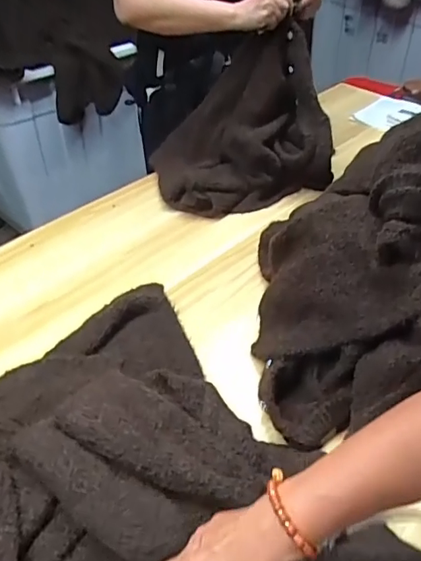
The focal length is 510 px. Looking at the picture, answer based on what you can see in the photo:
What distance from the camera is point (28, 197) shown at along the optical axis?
1666 millimetres

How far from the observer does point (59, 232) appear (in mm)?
963

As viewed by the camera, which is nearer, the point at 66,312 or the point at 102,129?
the point at 66,312

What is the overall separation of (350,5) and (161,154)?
182.8cm

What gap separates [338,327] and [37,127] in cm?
120.1

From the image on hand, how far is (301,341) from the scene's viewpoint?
67.0cm

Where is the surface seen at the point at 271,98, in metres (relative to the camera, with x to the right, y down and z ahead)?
(0.123, -0.362, 1.011)

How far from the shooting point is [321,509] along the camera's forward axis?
0.353 metres

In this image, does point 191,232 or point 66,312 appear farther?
point 191,232

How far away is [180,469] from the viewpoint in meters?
0.479

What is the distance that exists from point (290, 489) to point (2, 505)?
0.929ft

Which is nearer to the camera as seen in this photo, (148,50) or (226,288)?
(226,288)

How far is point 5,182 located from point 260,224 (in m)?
1.013

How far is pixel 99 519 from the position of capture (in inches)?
18.04

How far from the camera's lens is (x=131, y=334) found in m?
0.765

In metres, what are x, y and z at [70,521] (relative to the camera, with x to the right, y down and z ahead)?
(-0.133, 0.231, 0.489)

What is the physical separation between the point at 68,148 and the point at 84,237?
0.717 m

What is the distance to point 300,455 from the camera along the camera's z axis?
586 millimetres

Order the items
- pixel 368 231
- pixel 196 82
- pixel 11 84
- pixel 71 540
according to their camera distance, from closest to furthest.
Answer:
pixel 71 540 < pixel 368 231 < pixel 196 82 < pixel 11 84

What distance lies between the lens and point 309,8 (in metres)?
1.026

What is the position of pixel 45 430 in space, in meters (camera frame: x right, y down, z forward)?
(-0.173, 0.158, 0.541)

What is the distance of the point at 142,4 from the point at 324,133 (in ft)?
1.367

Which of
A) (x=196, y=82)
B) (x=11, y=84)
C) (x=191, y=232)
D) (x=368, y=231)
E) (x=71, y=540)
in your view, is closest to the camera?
(x=71, y=540)
